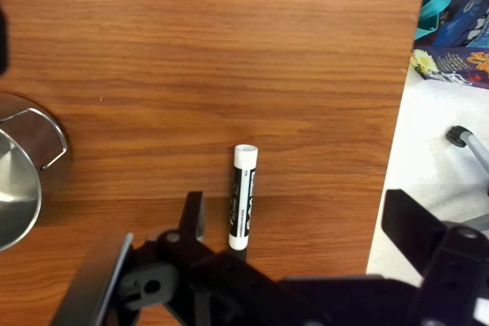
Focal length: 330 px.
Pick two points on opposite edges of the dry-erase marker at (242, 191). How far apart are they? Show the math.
Physical size ≈ 9.3 cm
Edges: (238, 250), (246, 144)
Apparent size = √((246 − 238)² + (250 − 144)²) = 106 px
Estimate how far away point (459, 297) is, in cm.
7.7
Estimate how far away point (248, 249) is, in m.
0.311
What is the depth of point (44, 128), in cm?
22.9
